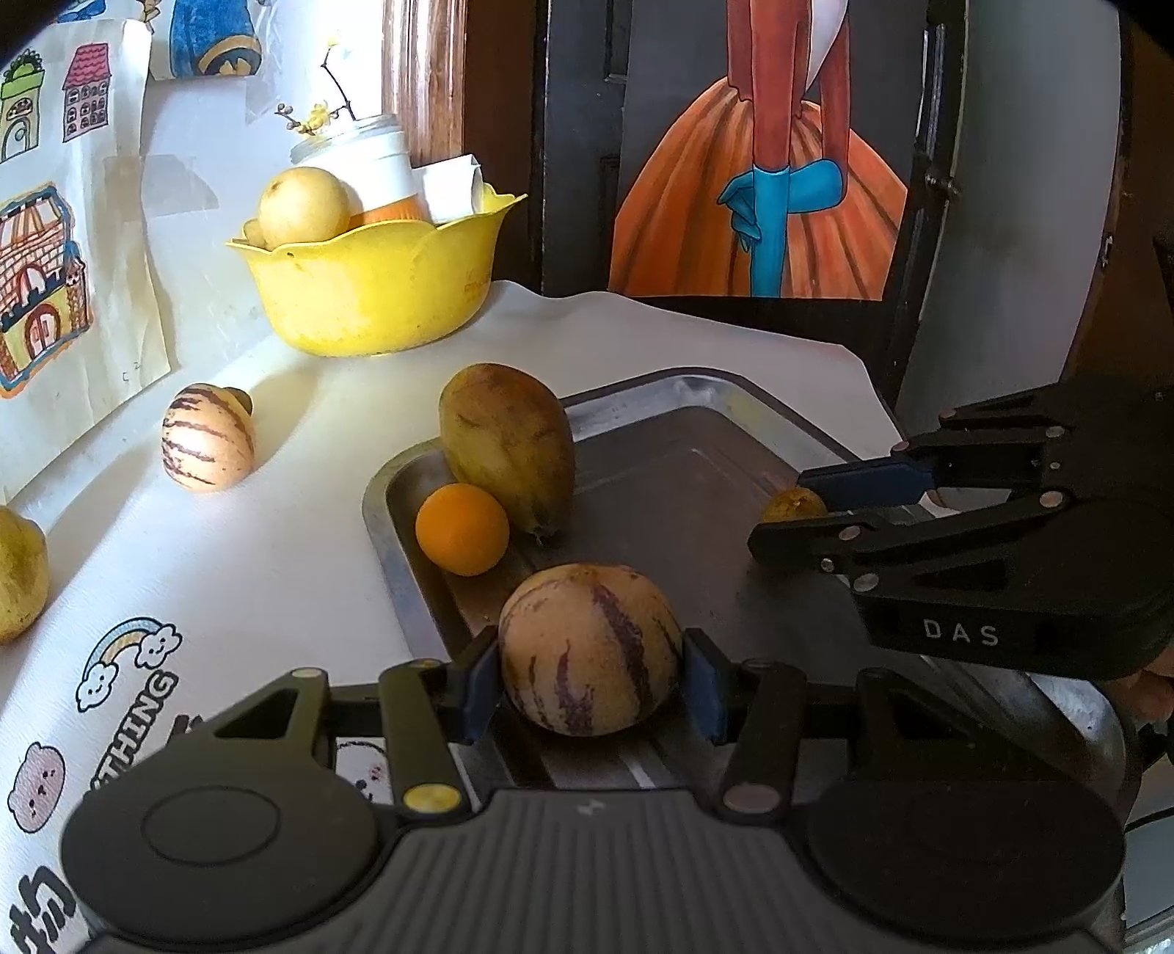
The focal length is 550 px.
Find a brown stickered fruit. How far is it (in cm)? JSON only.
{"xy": [507, 439], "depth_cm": 19.7}
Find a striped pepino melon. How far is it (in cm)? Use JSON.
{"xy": [588, 641], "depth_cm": 12.3}
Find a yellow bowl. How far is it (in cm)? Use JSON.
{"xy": [385, 286], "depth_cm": 29.0}
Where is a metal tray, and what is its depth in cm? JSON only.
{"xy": [682, 455], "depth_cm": 25.7}
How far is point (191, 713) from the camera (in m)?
0.14
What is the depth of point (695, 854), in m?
0.05
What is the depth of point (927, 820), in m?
0.05
